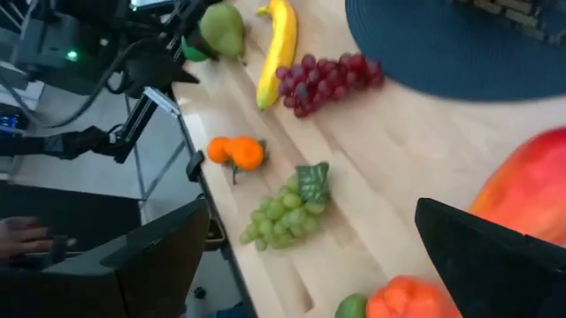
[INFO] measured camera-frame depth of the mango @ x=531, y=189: 18 centimetres
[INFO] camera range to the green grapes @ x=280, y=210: 33 centimetres
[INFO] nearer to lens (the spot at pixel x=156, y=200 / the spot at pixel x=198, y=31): the spot at pixel x=198, y=31
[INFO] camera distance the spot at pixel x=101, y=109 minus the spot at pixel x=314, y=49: 344 centimetres
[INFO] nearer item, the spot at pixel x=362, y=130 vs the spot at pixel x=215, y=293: the spot at pixel x=362, y=130
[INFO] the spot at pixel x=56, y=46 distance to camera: 28 centimetres
